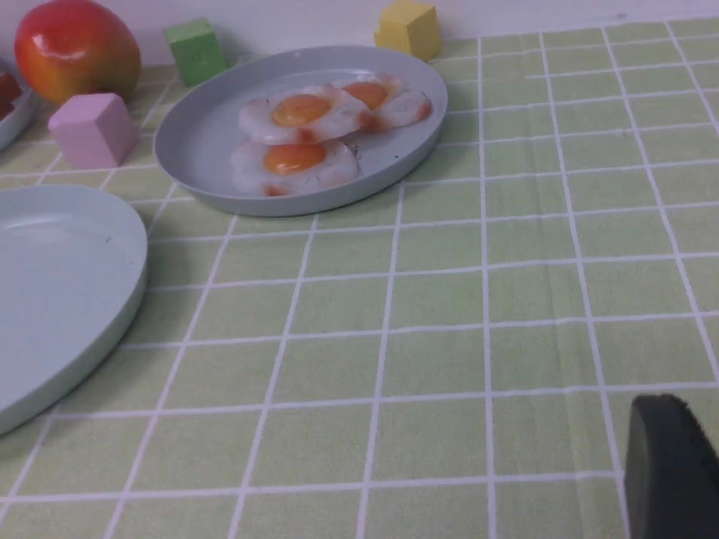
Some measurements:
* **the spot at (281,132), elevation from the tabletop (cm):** 2.0
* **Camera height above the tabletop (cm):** 23.4
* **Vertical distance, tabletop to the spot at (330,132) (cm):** 1.7
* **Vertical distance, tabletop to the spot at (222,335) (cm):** 0.0
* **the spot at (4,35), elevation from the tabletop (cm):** 3.1
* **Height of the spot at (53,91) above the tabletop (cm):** 2.9
